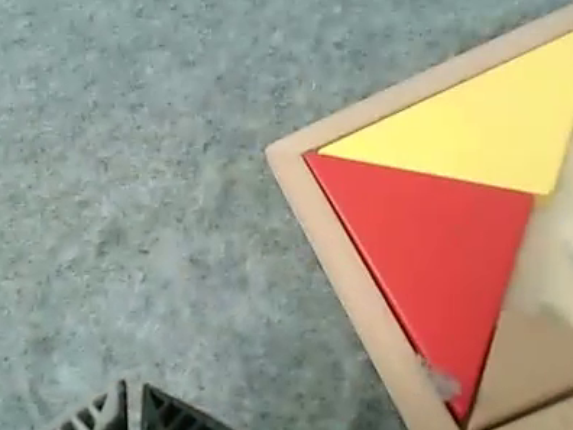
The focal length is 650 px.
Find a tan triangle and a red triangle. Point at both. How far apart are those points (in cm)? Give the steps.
Tan triangle: pixel (541, 359), depth ≈ 16.0 cm
Red triangle: pixel (436, 238), depth ≈ 18.3 cm
Offset across the image ≈ 3.6 cm
Depth offset = 18.3 - 16.0 = 2.3 cm
Total distance = sqrt(offset across the image^2 + depth offset^2) = sqrt(3.6^2 + 2.3^2) = 4.3 cm
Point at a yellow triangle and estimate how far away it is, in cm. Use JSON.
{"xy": [497, 129], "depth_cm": 19.4}
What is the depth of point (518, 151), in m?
0.189
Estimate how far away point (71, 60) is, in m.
0.281
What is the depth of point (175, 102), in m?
0.251
